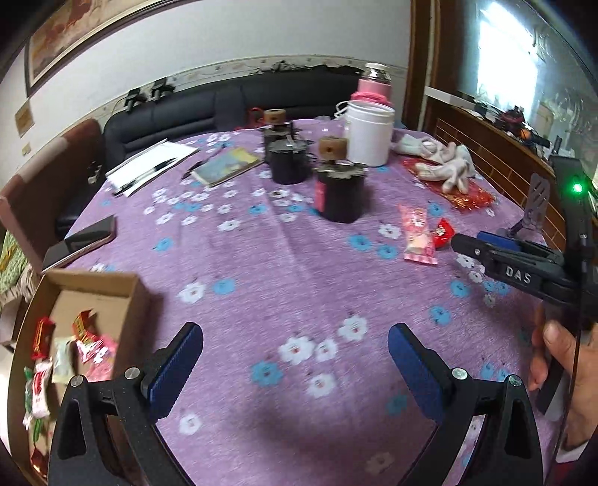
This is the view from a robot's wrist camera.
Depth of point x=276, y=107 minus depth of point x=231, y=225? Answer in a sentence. The additional distance from the camera to point x=276, y=107, beyond point x=231, y=225, is 852mm.
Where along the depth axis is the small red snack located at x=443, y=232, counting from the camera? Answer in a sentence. From where the picture was taken, the small red snack located at x=443, y=232 is about 223mm away.
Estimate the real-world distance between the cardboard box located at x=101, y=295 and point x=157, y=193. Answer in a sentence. The vector from the cardboard box located at x=101, y=295 to point x=157, y=193 has a length of 208mm.
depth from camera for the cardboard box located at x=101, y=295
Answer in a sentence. The range from the camera to the cardboard box located at x=101, y=295 is 194mm.
